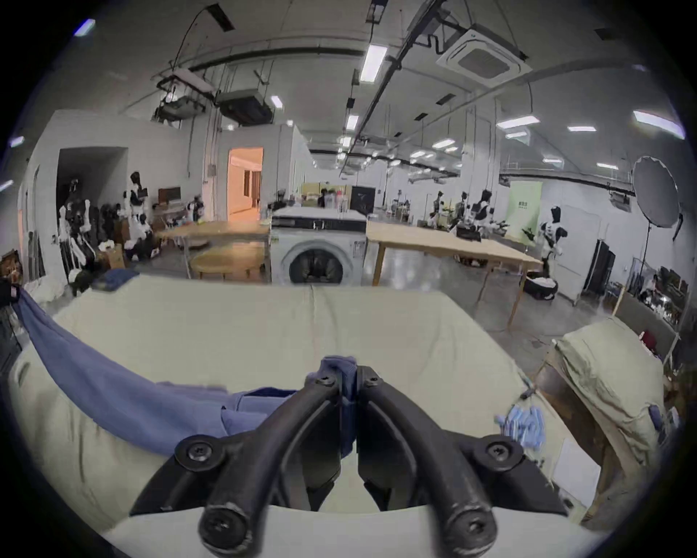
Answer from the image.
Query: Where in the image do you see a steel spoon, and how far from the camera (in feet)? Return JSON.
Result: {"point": null, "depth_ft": null}
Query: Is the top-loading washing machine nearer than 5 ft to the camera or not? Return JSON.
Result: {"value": null}
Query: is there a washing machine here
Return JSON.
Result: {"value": true}
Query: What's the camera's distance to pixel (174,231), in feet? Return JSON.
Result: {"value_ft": 3.9}
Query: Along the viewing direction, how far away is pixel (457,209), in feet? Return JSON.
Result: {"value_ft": 15.0}
